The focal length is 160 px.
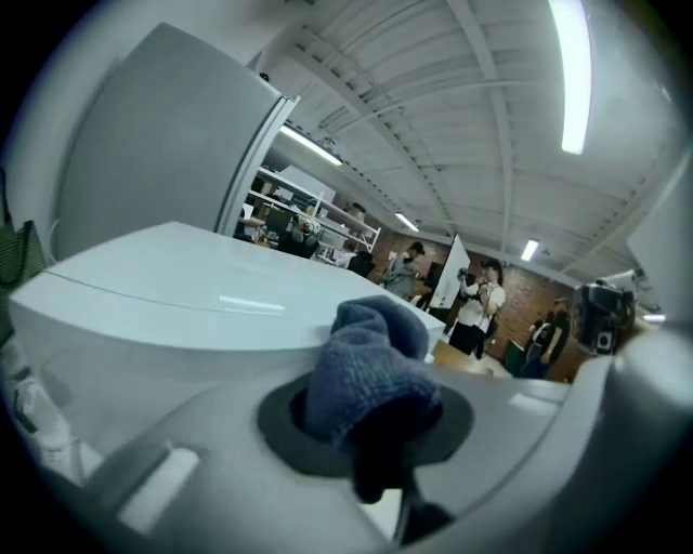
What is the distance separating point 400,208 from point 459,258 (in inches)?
121.44

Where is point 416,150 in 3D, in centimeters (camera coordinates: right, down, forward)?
(97.0, -189.5, 199.9)

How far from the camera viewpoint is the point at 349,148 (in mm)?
2558

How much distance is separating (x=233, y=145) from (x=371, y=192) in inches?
157.68

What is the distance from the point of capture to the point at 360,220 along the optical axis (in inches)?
149.85

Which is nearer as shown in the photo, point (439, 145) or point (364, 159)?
point (439, 145)

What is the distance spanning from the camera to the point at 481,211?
265.9 cm

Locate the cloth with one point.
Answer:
[368, 363]

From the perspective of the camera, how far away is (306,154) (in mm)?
2780

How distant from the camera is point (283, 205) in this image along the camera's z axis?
2.53 metres

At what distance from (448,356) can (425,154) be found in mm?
2654

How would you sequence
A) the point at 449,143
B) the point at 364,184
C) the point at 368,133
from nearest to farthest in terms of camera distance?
the point at 449,143
the point at 368,133
the point at 364,184

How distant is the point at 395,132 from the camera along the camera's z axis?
1.79 metres

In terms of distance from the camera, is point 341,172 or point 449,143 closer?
point 449,143

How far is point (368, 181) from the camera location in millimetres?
3629

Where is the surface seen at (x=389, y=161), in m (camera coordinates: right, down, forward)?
(0.675, -2.071, 2.539)

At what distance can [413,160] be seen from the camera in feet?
7.35

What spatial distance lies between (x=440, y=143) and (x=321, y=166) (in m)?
2.39
